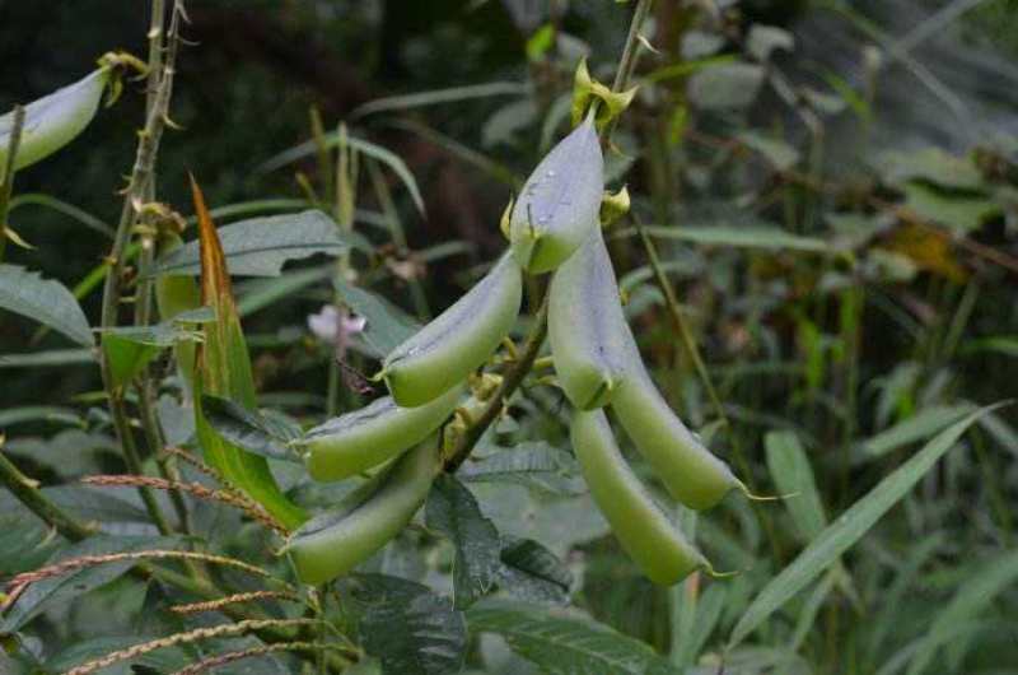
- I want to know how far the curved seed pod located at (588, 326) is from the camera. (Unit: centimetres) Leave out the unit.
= 47.7
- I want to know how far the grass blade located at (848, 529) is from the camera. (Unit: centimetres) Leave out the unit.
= 63.3
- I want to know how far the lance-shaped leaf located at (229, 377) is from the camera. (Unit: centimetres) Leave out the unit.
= 56.6
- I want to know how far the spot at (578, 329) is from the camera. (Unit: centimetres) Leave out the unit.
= 47.6
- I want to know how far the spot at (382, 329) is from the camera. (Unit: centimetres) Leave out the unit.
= 60.2
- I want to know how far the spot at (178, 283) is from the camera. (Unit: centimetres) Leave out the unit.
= 61.1
